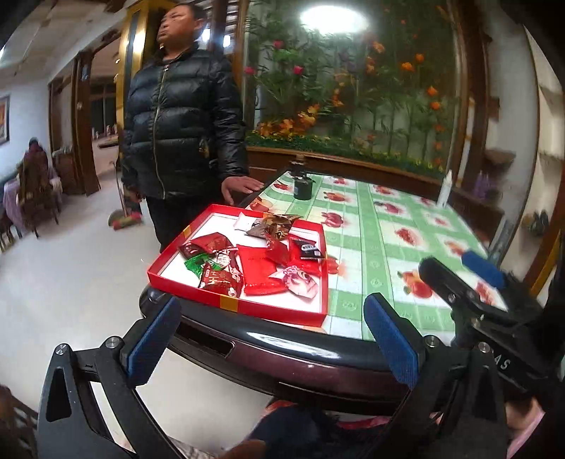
lens-to-surface at (x=394, y=182) distance (cm) ... 140.1
lens-to-surface at (x=110, y=156) distance (cm) ... 349.6
lens-to-surface at (x=233, y=393) distance (cm) ... 75.3
lens-to-surface at (x=351, y=279) distance (cm) ... 36.2
lens-to-surface at (x=316, y=292) distance (cm) ... 31.2
lens-to-surface at (x=410, y=261) distance (cm) ... 41.2
3D dist the surface at (x=233, y=393) to the surface at (x=316, y=292) (cm) ... 79.7
straight-line distance the surface at (x=211, y=377) to the surface at (x=394, y=182) (cm) ... 168.1
